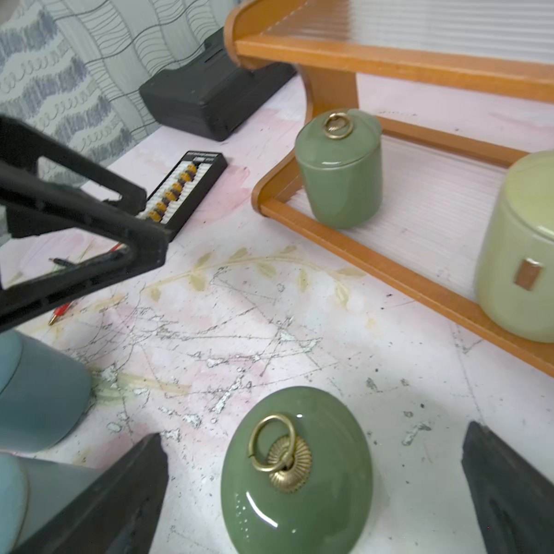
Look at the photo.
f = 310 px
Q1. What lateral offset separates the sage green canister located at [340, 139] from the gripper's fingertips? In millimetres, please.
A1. right by 19

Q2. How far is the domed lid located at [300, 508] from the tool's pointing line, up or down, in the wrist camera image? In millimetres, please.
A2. down by 58

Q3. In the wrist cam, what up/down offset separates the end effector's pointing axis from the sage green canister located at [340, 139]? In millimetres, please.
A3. up by 65

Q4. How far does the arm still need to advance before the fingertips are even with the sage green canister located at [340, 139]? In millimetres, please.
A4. 199

